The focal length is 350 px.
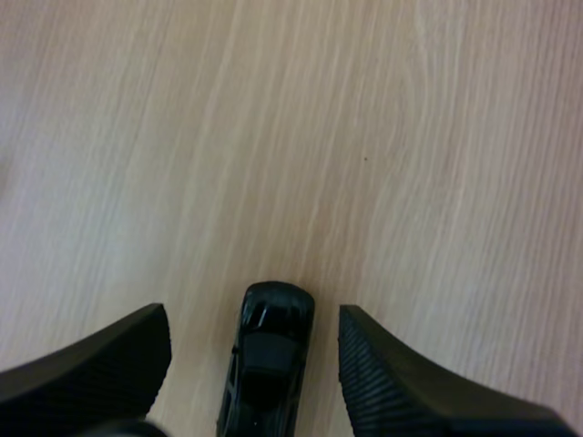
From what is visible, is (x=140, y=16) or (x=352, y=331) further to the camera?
(x=140, y=16)

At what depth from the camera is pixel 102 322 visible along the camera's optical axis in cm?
14.6

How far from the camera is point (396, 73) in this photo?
15.0cm

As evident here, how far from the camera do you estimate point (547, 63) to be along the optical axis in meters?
0.148

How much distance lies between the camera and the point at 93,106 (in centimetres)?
15.3

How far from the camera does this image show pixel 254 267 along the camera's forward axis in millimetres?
146

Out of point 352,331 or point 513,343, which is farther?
point 513,343

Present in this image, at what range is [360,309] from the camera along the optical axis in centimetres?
11.9

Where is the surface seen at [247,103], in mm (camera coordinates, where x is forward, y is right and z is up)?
(151, -20, 51)

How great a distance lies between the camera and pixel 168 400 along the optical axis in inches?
5.65

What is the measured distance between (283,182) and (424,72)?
7.7cm

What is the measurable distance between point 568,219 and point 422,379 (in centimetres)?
11.7

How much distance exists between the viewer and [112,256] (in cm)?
14.8

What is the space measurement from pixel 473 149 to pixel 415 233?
4.3 centimetres

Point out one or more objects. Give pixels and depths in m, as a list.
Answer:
- small black toy car [267,363]: 0.120 m

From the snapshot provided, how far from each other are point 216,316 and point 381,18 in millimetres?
145

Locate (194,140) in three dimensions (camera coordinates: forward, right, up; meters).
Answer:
(0.151, -0.042, 0.035)

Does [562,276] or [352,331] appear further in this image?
[562,276]
